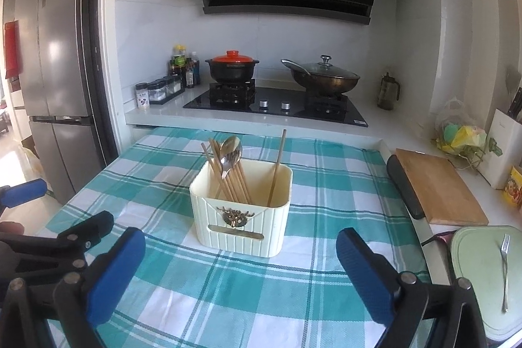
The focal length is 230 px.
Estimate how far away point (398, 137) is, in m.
0.716
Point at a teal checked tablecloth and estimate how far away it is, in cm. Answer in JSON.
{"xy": [176, 163], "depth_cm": 66.7}
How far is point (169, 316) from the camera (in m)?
0.283
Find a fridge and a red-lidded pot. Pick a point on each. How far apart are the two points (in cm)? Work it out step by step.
Fridge: pixel (55, 68), depth ≈ 81.9 cm
Red-lidded pot: pixel (232, 68), depth ≈ 95.2 cm
Gap across the image ≈ 89.5 cm
Depth gap = 95.2 - 81.9 = 13.3 cm
Straight-line distance = √(gap across the image² + depth gap²) = √(89.5² + 13.3²) = 90.5 cm
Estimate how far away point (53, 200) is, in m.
1.551
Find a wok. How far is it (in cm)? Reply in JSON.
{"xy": [323, 78], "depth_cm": 81.8}
